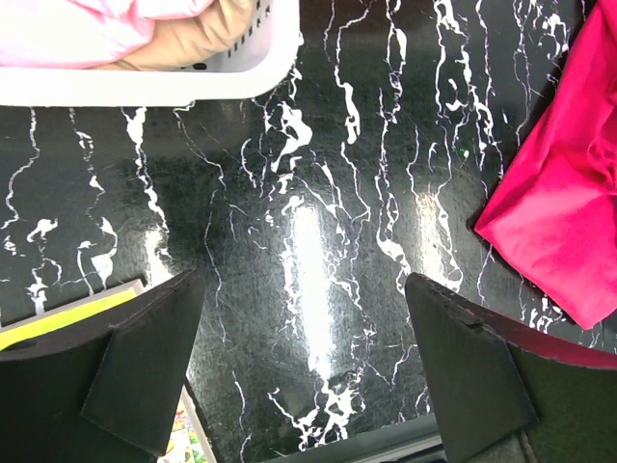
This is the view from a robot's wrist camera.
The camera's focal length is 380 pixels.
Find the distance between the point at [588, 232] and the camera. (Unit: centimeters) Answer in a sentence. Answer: The depth is 39.1 centimeters.
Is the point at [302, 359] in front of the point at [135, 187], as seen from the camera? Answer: no
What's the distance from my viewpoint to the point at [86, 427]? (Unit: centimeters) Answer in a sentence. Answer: The point at [86, 427] sits about 7.2 centimeters away.
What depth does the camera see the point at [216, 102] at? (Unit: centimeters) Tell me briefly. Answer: Around 30.1 centimeters.
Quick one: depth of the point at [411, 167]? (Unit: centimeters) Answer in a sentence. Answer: I'd say 35.4 centimeters.
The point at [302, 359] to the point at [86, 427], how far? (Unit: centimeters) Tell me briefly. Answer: Close to 27.9 centimeters.
